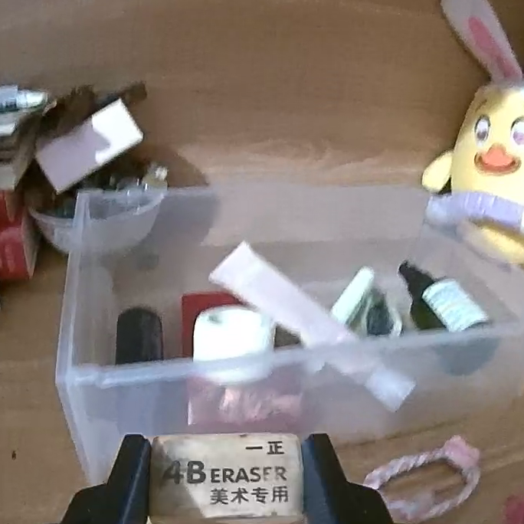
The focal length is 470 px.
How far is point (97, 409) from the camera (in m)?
0.171
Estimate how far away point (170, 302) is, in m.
0.320
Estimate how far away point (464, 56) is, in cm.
37.8
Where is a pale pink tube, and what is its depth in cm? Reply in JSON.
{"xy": [289, 302], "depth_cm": 28.2}
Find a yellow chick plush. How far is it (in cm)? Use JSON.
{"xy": [523, 171], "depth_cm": 32.7}
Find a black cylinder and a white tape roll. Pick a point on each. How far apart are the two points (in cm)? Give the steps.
Black cylinder: at (140, 334), depth: about 24.9 cm
White tape roll: at (232, 332), depth: about 22.8 cm
Offset across the image: about 4.9 cm
Depth offset = 24.9 - 22.8 = 2.1 cm
Distance = sqrt(offset across the image^2 + depth offset^2) = sqrt(4.9^2 + 2.1^2) = 5.3 cm
